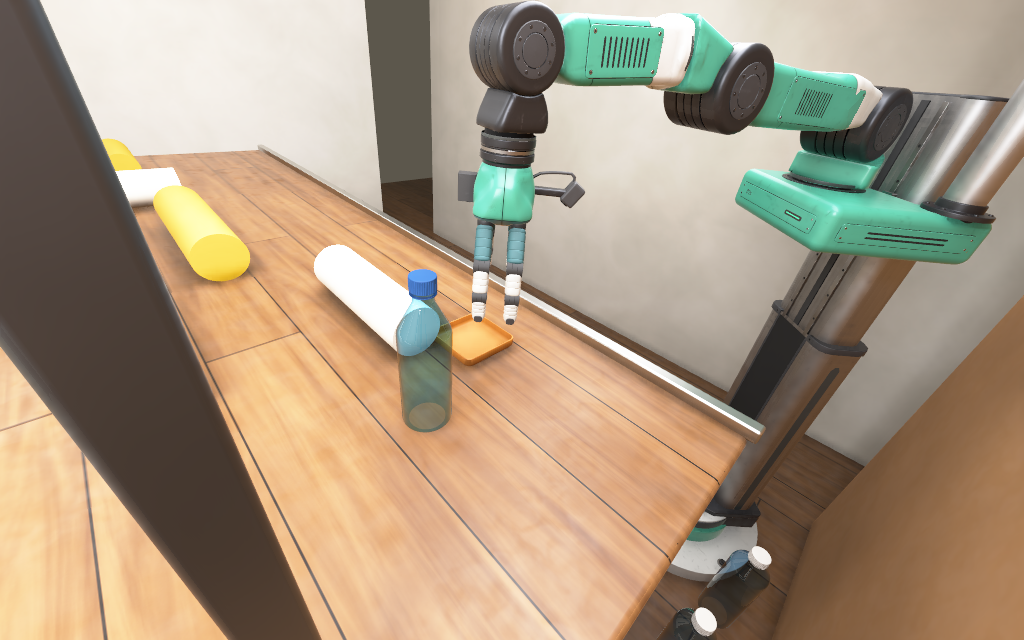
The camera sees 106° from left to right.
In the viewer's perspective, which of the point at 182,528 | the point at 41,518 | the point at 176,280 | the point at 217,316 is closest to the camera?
the point at 182,528

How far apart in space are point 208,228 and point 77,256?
0.875 metres

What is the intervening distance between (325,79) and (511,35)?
2.372 m

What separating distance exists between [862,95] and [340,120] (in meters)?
2.464

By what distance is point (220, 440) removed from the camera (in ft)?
0.408

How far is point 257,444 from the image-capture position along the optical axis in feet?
1.597

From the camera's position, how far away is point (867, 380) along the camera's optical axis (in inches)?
57.46

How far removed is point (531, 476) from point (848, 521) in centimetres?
106.2

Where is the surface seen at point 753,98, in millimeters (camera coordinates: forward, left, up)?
(487, -302, 277)

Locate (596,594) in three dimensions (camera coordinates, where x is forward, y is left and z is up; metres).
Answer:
(0.381, -0.083, -0.269)

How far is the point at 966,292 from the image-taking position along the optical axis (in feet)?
3.963

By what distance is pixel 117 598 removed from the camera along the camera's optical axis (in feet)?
1.126

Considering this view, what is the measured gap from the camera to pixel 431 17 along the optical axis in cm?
243.8

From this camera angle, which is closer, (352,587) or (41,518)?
(352,587)

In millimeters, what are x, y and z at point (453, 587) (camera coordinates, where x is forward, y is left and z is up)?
(375, 56, -257)

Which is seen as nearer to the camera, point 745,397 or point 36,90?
point 36,90

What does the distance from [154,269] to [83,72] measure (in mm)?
2421

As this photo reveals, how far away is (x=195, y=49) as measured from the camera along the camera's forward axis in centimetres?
176.4

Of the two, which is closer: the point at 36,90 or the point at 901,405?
the point at 36,90

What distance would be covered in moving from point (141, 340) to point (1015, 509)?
866 millimetres

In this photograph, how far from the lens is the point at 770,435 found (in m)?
1.000

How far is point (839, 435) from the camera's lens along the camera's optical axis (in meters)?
1.585

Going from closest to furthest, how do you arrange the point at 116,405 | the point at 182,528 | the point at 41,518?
1. the point at 116,405
2. the point at 182,528
3. the point at 41,518
